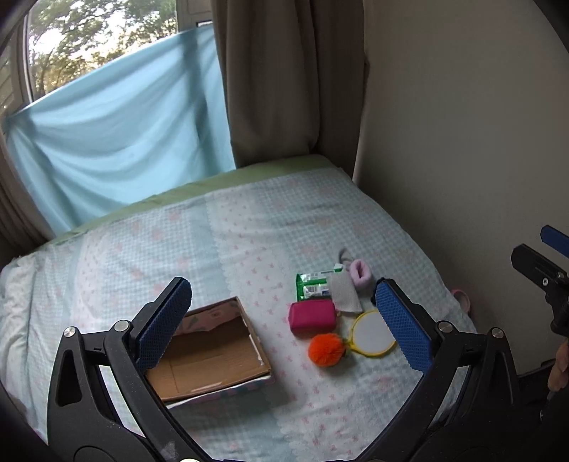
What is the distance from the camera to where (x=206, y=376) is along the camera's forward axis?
361 mm

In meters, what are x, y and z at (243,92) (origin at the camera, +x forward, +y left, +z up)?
(0.680, 0.149, 0.455)

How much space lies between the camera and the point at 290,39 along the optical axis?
55.5cm

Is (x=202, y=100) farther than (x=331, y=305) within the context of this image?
Yes

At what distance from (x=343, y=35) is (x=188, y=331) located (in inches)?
42.26

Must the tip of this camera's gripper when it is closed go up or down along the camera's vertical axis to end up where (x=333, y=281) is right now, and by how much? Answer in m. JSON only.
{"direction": "down", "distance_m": 0.108}

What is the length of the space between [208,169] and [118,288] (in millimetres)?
733

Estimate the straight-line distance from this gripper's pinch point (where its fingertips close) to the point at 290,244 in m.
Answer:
0.488

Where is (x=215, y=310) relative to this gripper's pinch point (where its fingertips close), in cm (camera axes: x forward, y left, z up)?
(27.9, 14.4, -15.5)

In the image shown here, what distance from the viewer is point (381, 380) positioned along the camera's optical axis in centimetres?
33.8

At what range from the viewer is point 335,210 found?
0.702 meters

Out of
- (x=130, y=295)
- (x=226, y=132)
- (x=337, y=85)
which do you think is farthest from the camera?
(x=226, y=132)

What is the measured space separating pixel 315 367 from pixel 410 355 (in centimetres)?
40.9

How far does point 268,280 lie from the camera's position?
0.541 meters

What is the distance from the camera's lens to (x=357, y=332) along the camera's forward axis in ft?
1.377

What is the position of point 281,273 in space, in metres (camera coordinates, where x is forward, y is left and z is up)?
(0.554, 0.008, -0.140)

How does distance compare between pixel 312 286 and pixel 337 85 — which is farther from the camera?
pixel 337 85

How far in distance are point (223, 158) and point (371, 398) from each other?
1.099 m

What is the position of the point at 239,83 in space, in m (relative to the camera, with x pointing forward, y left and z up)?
(0.652, 0.161, 0.479)

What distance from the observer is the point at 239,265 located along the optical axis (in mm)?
573

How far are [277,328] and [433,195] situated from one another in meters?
0.643

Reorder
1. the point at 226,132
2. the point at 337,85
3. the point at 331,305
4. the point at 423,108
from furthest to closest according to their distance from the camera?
the point at 226,132, the point at 337,85, the point at 423,108, the point at 331,305

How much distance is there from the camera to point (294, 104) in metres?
0.743

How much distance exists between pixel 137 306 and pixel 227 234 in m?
0.353

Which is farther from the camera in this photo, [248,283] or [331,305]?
[248,283]

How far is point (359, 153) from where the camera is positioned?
94.1 centimetres

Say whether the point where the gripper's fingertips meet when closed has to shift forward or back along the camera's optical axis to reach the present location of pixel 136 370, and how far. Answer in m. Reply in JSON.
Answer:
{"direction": "back", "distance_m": 0.087}
